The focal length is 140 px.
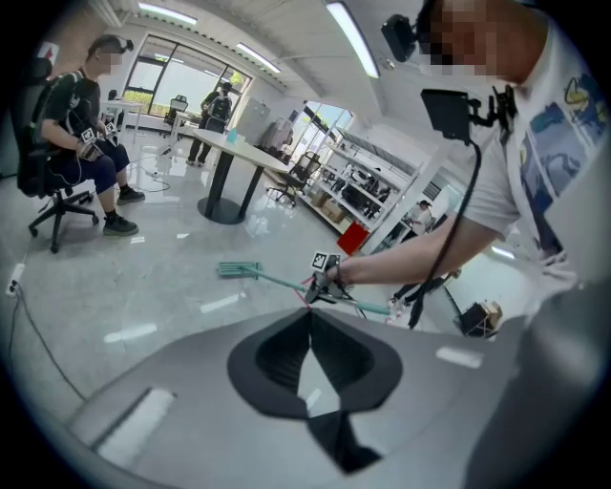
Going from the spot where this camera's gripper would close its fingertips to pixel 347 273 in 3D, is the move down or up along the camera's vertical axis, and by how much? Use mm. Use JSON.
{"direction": "down", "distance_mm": 34}

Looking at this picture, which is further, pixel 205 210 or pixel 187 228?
pixel 205 210

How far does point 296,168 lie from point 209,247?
1964mm

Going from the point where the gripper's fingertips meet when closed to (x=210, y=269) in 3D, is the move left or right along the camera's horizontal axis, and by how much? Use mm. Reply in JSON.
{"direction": "left", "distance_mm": 648}

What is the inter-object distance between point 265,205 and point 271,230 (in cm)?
55.6

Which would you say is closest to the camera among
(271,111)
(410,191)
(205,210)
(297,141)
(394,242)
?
(205,210)

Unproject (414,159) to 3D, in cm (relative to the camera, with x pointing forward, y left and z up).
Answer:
(252.9, -241.5, 188.0)

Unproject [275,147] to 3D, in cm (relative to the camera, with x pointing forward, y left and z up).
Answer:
(400.3, 99.8, 302.7)

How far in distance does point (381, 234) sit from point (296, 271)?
172.2 cm

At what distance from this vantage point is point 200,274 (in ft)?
2.554

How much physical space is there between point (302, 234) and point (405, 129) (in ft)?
8.540

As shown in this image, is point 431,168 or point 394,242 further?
point 394,242

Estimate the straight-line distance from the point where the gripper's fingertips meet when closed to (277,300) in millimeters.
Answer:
949

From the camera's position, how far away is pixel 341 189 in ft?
8.117

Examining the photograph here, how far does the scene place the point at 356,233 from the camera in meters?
1.948

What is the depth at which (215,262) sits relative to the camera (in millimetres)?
908

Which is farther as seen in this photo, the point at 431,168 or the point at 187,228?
the point at 431,168

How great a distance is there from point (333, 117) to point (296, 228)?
4.177 m

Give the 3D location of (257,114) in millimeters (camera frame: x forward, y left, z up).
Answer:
(3021, 1353, 3519)

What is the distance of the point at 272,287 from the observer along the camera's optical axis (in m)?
1.032

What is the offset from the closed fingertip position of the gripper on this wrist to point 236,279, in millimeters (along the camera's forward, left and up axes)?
(799, 489, -191)

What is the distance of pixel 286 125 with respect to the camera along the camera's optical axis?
371.1 centimetres

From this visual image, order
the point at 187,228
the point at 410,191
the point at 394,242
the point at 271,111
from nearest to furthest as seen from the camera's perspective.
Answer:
the point at 187,228, the point at 410,191, the point at 394,242, the point at 271,111

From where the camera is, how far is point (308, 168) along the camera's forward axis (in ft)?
7.610

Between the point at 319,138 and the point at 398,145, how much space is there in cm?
252.8

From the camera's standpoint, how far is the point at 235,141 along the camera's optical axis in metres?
0.916

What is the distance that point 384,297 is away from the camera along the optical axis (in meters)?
1.650
